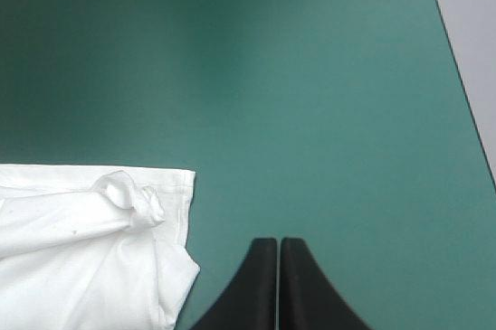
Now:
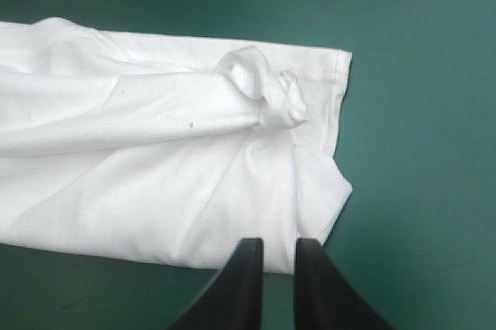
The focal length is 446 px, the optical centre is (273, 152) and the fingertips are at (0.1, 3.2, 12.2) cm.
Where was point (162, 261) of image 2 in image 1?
out of view
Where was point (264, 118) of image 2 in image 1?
[133, 222]
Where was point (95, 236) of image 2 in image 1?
out of view
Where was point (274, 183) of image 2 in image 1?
[140, 269]
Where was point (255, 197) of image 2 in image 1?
[125, 280]
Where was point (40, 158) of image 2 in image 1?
out of view
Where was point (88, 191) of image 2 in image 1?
out of view
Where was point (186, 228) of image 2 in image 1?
[68, 313]
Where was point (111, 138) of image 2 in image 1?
[3, 248]
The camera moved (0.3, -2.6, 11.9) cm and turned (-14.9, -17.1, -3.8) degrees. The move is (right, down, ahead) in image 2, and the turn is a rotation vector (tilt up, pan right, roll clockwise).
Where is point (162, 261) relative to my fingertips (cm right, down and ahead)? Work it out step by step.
In image 1: out of view, so can't triangulate
Estimated depth: about 27.0 cm
Right of the camera = (x - centre x) * depth / focal length = (162 - 273) * 27.0 / 446 = -6.7 cm
Down from the camera = (y - centre y) * depth / focal length = (261 - 152) * 27.0 / 446 = 6.6 cm
Offset = (right, down, depth) - fingertips = (-6.7, 6.6, 27.0) - (0.1, 3.2, 12.2) = (-6.8, 3.4, 14.8) cm
Is that point where the fingertips would close? no
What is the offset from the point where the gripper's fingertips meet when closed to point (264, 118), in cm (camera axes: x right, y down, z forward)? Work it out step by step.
In image 1: (133, 222)
Lens distortion: small
Corrected for the turn = (133, 222) rotated by (14.9, 17.1, 3.8) degrees = (271, 99)
Parallax in y = 99 - 118 = -19 px
Pixels from centre = 99 - 152 = -53 px
Depth = (focal length * move down - pixels from centre * move ahead) / parallax = (446 * (-2.6) - (-53) * 11.9) / (-19) = (-1159.6 - (-630.7)) / (-19) = -528.9 / (-19) = 27.8 cm
Right of the camera = (x - centre x) * depth / focal length = (264 - 273) * 27.8 / 446 = -0.6 cm
Down from the camera = (y - centre y) * depth / focal length = (118 - 152) * 27.8 / 446 = -2.1 cm
Offset = (right, down, depth) - fingertips = (-0.6, -2.1, 27.8) - (0.1, 3.2, 12.2) = (-0.7, -5.3, 15.6) cm
Is that point where the fingertips would close? no
